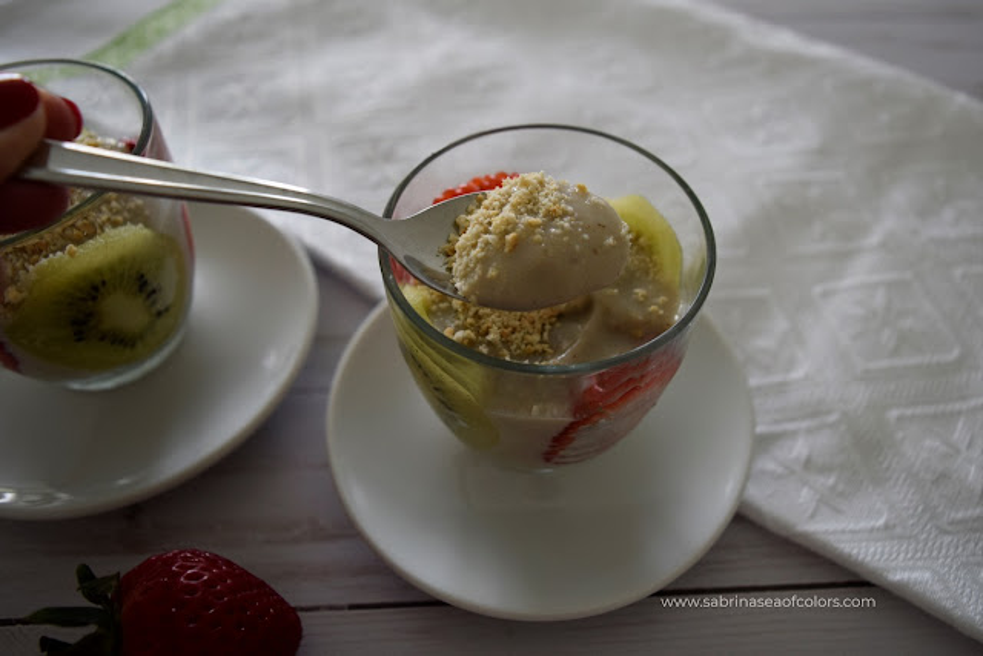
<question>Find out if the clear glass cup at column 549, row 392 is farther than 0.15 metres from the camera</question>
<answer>yep</answer>
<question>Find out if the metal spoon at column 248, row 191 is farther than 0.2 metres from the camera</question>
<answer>yep</answer>
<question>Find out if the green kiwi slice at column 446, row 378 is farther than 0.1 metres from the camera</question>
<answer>yep</answer>
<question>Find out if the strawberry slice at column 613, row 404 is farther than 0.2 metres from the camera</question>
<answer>yep</answer>
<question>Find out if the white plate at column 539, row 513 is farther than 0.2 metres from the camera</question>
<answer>yep</answer>
